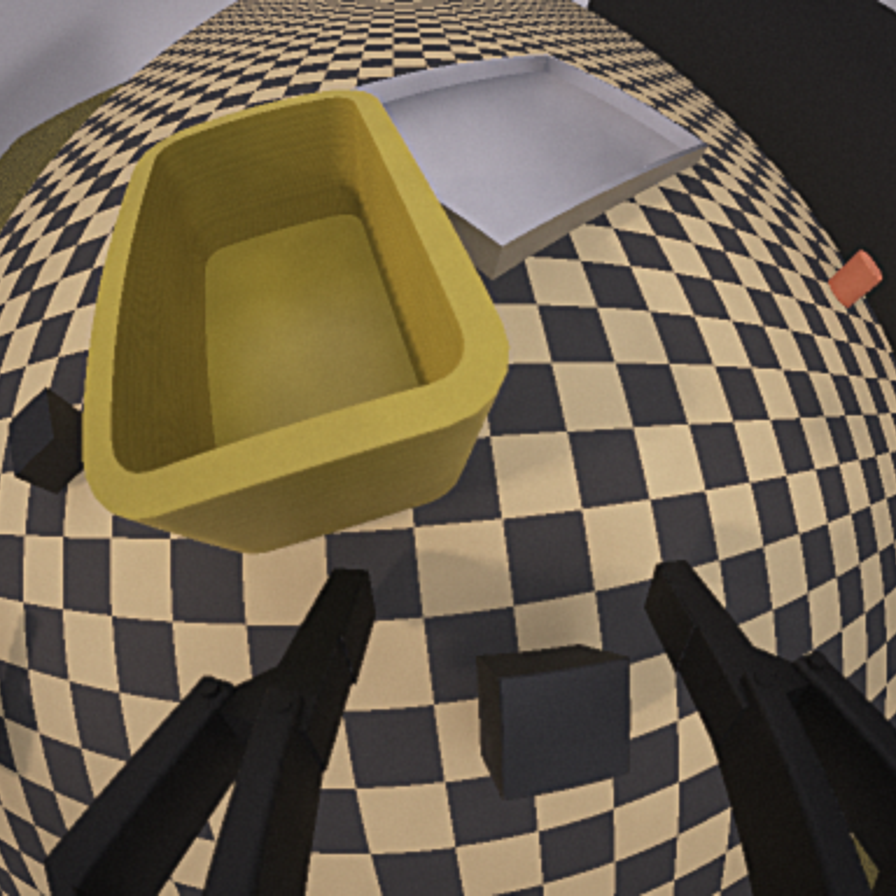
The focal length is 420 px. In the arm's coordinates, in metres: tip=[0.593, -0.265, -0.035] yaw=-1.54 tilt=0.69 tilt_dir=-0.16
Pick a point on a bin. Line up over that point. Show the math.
Bin: pixel (285, 332)
Where the gripper would land, going straight down: (502, 594)
Offset right in the image: about -0.072 m
Offset up in the image: about 0.083 m
Image right, in the arm's axes = (cos(yaw), sin(yaw)) = (cos(-1.54), sin(-1.54)) = (0.031, -1.000)
Image up, in the arm's axes = (-sin(yaw), cos(yaw)) = (1.000, 0.031)
Move = offset right * image right + offset up * image up = -0.072 * (0.031, -1.000) + 0.083 * (1.000, 0.031) = (0.081, 0.075) m
Goal = tip + move = (0.593, -0.265) + (0.081, 0.075) = (0.674, -0.190) m
Distance to move = sqrt(0.081^2 + 0.075^2) = 0.110 m
Already lined up (within 0.02 m)? 0.110 >= 0.02, so no
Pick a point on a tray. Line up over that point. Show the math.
Tray: pixel (528, 148)
Where the gripper would land, going straight down: (502, 594)
Offset right in the image: about 0.026 m
Offset up in the image: about 0.221 m
Image right, in the arm's axes = (cos(yaw), sin(yaw)) = (cos(-1.54), sin(-1.54)) = (0.031, -1.000)
Image up, in the arm's axes = (-sin(yaw), cos(yaw)) = (1.000, 0.031)
Move = offset right * image right + offset up * image up = 0.026 * (0.031, -1.000) + 0.221 * (1.000, 0.031) = (0.222, -0.019) m
Goal = tip + move = (0.593, -0.265) + (0.222, -0.019) = (0.815, -0.284) m
Distance to move = sqrt(0.222^2 + (-0.019)^2) = 0.223 m
Already lined up (within 0.02 m)? 0.223 >= 0.02, so no
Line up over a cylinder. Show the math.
Cylinder: pixel (855, 278)
Where the gripper would land, going straight down: (502, 594)
Offset right in the image: about 0.261 m
Offset up in the image: about 0.172 m
Image right, in the arm's axes = (cos(yaw), sin(yaw)) = (cos(-1.54), sin(-1.54)) = (0.031, -1.000)
Image up, in the arm's axes = (-sin(yaw), cos(yaw)) = (1.000, 0.031)
Move = offset right * image right + offset up * image up = 0.261 * (0.031, -1.000) + 0.172 * (1.000, 0.031) = (0.180, -0.256) m
Goal = tip + move = (0.593, -0.265) + (0.180, -0.256) = (0.773, -0.521) m
Distance to move = sqrt(0.180^2 + (-0.256)^2) = 0.313 m
Already lined up (within 0.02 m)? 0.313 >= 0.02, so no
